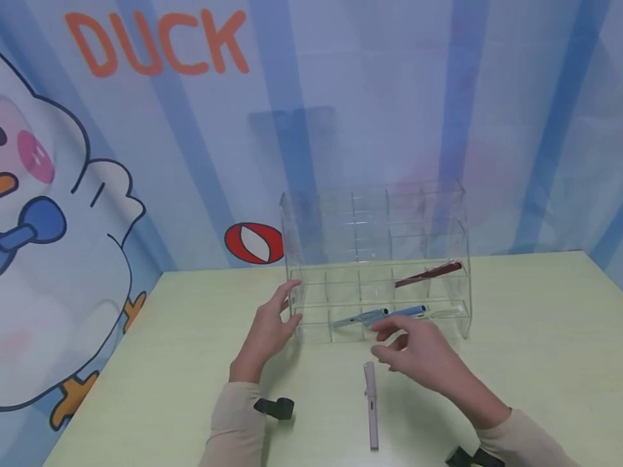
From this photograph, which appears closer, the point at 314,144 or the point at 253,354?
the point at 253,354

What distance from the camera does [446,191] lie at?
0.622m

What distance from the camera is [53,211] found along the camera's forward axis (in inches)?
20.41

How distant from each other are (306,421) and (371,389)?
0.113 m

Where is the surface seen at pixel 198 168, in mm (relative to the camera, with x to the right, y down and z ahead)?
(-211, -136, 646)

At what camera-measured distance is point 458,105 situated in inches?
21.88

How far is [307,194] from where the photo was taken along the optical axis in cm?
65.7

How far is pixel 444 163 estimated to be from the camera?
0.610 m

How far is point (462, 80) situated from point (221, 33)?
0.380 metres

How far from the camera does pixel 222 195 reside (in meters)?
0.682

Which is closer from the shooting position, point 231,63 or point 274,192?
point 231,63

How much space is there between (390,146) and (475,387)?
1.395ft

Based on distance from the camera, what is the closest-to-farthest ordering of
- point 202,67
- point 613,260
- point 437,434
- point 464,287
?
1. point 437,434
2. point 202,67
3. point 464,287
4. point 613,260

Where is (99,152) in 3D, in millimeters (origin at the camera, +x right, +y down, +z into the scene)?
(-393, -166, 647)

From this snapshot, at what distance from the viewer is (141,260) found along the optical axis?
29.84 inches

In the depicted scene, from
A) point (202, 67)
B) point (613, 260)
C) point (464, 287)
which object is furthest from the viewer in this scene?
point (613, 260)

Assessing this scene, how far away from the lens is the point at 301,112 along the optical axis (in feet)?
1.835

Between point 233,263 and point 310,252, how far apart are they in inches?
7.94

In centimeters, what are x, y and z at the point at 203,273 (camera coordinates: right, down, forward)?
(-26.1, 10.7, 83.3)

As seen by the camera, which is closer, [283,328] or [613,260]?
[283,328]

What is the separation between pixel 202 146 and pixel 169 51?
0.164 metres

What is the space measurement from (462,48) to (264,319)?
0.551 meters

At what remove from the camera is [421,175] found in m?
0.618
